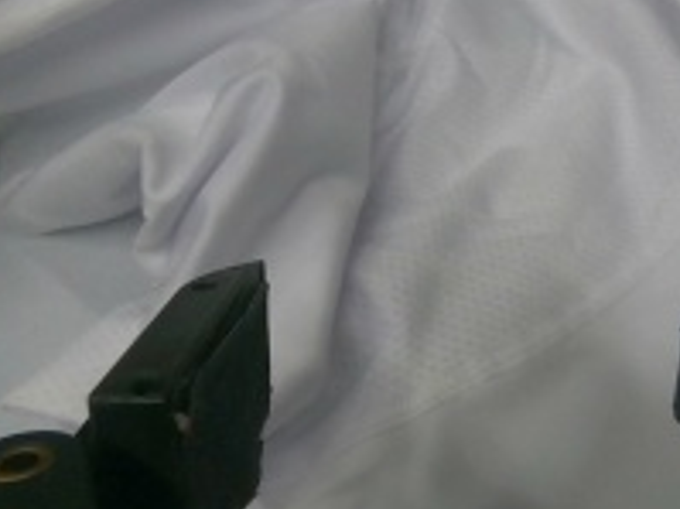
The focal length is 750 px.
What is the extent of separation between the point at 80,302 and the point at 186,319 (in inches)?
4.40

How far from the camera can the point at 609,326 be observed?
0.161 metres

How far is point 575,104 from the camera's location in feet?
0.649

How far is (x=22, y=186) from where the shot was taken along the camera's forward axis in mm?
196

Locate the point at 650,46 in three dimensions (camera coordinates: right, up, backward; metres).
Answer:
(0.087, 0.059, -0.203)

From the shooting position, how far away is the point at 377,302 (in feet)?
0.561

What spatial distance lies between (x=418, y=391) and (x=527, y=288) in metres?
0.036

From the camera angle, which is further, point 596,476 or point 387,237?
point 387,237

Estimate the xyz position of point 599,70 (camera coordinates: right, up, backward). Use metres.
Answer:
(0.072, 0.051, -0.203)

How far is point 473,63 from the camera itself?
0.212 metres

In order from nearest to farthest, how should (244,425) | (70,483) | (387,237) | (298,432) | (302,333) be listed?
(70,483) < (244,425) < (302,333) < (298,432) < (387,237)

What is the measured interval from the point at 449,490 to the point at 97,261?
0.104 m

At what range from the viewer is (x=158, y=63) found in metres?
0.184

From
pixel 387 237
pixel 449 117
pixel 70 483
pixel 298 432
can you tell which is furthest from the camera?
pixel 449 117

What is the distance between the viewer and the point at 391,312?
0.170 m

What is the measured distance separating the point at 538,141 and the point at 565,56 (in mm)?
33

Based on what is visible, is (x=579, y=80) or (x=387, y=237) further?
(x=579, y=80)

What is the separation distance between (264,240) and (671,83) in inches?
4.83

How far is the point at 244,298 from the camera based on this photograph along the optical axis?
0.295 feet

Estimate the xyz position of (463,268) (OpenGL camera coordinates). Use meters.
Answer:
(0.030, -0.003, -0.175)

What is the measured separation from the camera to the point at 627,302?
0.537 feet

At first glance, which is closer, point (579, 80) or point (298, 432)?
point (298, 432)
